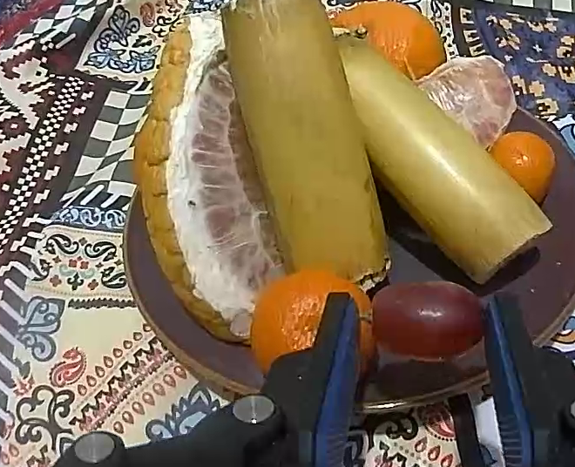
dark red oval fruit pixel - (426, 320)
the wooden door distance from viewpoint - Not in frame.
larger camera distance the surface at (307, 364) or the brown plate located at (568, 221) - The brown plate located at (568, 221).
farthest of the surface at (440, 334) and the surface at (544, 280) - The surface at (544, 280).
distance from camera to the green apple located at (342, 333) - Not visible.
3D distance between the surface at (331, 388) and the surface at (197, 60) - 13 cm.
